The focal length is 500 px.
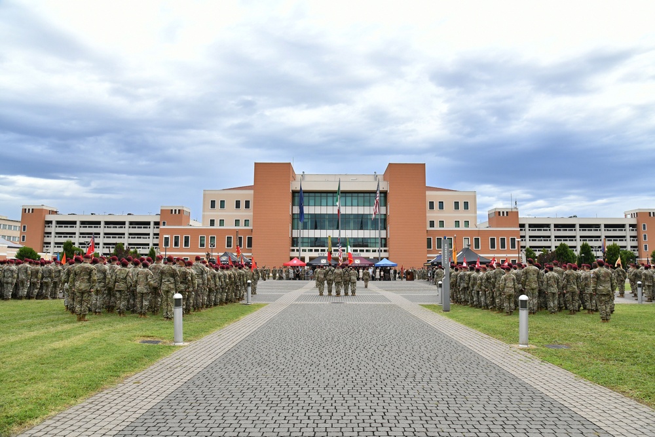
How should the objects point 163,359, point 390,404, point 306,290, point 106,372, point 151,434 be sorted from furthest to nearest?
point 306,290 → point 163,359 → point 106,372 → point 390,404 → point 151,434

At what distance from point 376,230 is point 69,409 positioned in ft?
240

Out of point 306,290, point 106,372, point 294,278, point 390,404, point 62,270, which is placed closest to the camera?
point 390,404

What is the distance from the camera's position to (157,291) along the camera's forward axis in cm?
1580

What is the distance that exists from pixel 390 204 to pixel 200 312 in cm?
6019

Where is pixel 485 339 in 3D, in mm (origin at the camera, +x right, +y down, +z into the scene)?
(3677, 2817, 11539)

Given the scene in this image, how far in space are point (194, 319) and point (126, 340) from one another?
4.72m

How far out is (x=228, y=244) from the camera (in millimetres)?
77562

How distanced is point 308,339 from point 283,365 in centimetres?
319

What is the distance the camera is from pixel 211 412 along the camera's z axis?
5613 mm

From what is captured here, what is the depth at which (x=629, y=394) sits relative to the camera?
6484 mm

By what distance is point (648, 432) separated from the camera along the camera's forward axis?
496 centimetres

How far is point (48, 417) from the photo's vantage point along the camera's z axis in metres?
5.37

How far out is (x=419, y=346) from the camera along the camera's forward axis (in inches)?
409

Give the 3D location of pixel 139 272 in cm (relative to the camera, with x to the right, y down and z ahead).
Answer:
(-573, 165, 1510)

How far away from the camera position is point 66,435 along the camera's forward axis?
4816 millimetres

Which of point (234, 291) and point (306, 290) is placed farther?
point (306, 290)

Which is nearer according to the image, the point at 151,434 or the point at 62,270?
the point at 151,434

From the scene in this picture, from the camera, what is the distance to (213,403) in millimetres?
5996

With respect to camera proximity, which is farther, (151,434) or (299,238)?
(299,238)

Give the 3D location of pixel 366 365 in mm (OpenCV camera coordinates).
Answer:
(646, 2443, 8227)

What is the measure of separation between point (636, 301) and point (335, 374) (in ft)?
72.5

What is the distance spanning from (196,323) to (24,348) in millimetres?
5172
